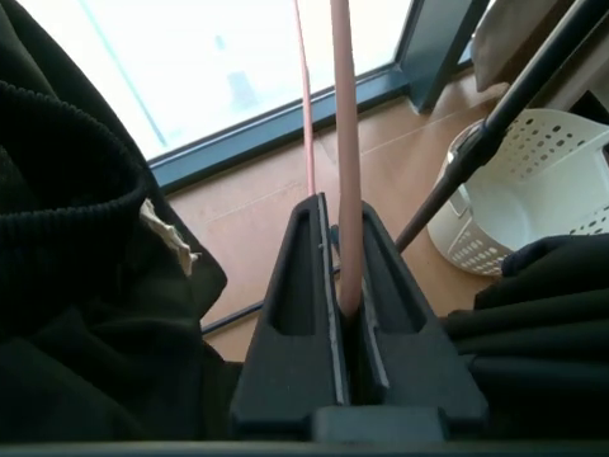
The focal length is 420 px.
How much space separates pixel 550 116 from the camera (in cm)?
100.1

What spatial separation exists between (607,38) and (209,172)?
3.649 feet

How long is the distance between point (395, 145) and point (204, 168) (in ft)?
2.007

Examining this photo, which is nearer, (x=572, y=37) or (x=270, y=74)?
(x=572, y=37)

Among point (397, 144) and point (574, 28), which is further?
point (397, 144)

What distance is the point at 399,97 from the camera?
1.394 m

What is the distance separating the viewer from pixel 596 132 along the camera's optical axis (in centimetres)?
96.4

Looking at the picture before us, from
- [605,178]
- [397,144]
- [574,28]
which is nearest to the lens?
[574,28]

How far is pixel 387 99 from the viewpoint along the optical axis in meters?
1.369

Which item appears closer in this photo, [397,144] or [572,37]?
[572,37]

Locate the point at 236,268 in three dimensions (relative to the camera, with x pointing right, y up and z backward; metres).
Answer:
(-0.197, -0.115, -1.192)

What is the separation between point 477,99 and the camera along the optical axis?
54.68 inches

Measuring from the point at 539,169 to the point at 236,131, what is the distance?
902 millimetres

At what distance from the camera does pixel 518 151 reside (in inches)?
43.87

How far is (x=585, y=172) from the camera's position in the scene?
101.7 centimetres

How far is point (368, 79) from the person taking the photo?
4.428 ft

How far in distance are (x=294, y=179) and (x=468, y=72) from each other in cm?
72.1

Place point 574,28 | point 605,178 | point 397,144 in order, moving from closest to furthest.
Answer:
point 574,28 → point 605,178 → point 397,144

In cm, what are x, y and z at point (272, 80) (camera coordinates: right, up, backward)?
(-10.1, 45.7, -126.7)

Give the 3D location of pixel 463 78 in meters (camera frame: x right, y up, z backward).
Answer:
(0.548, 0.520, -1.416)

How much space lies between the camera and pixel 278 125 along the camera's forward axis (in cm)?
133.3

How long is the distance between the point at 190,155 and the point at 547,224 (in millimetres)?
1061

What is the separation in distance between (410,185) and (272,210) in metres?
0.437
